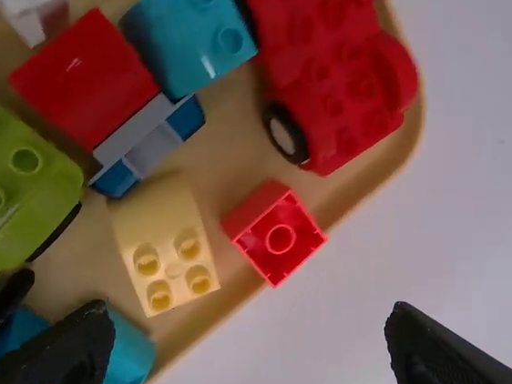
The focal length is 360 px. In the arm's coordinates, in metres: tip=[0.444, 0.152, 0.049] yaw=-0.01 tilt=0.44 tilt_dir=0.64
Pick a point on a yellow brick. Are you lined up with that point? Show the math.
Yellow brick: pixel (166, 243)
Where the gripper would land: (204, 257)
Offset right in the picture ~ -0.015 m
Offset up in the picture ~ 0.007 m
Picture right, in the arm's axes = (cos(yaw), sin(yaw)) = (cos(-0.01), sin(-0.01)) = (1.000, -0.010)
Picture up, in the arm's axes = (-sin(yaw), cos(yaw)) = (0.010, 1.000)
Move = offset right * picture right + offset up * picture up = -0.015 * (1.000, -0.010) + 0.007 * (0.010, 1.000) = (-0.015, 0.007) m
Target = tip + move = (0.444, 0.152) + (-0.015, 0.007) = (0.429, 0.159) m
Length of the move = sqrt((-0.015)**2 + 0.007**2) = 0.017 m
Lined up (within 0.02 m)? 0.017 < 0.02, so yes
